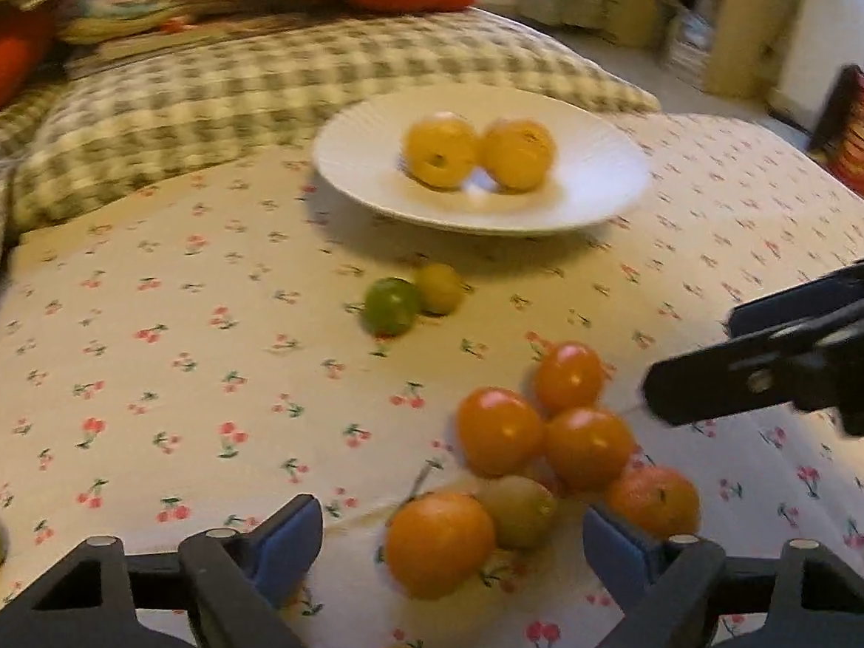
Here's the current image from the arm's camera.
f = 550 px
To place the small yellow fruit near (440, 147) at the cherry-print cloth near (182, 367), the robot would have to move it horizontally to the left in the image.
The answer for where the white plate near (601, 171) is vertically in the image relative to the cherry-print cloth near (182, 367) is up.
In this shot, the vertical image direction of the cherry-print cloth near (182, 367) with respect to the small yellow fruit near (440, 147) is down.
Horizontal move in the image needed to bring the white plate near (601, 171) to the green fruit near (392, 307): left.
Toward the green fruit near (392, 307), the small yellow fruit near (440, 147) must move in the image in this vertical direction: down.
